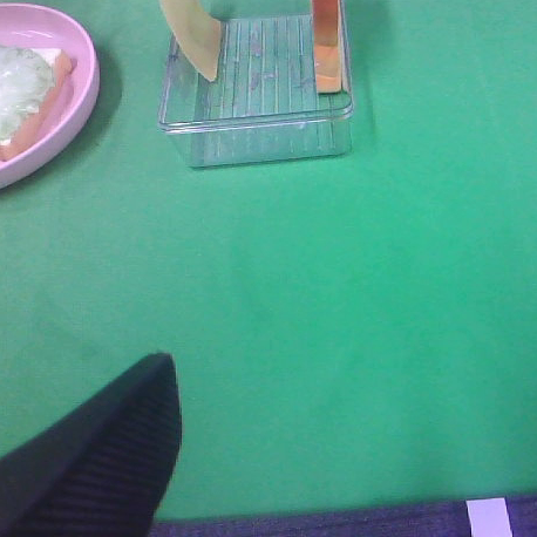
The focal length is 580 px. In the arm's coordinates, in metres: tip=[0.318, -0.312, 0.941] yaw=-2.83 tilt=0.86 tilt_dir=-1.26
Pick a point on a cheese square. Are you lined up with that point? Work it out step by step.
Cheese square: pixel (190, 27)
Where the gripper would land if it went straight down: (344, 489)
Offset right in the picture ≈ -0.125 m
Offset up in the picture ≈ 0.341 m
Picture right, in the arm's axes = (cos(yaw), sin(yaw)) = (cos(-2.83), sin(-2.83)) = (-0.952, -0.307)
Picture up, in the arm's axes = (-sin(yaw), cos(yaw)) = (0.307, -0.952)
Move = offset right × picture right + offset up × picture up = -0.125 × (-0.952, -0.307) + 0.341 × (0.307, -0.952) = (0.224, -0.286) m
Target = tip + move = (0.318, -0.312) + (0.224, -0.286) = (0.542, -0.598) m
Distance to move = √(0.224² + (-0.286)²) = 0.363 m
Lined up (within 0.02 m)? 0.363 ≥ 0.02, so no
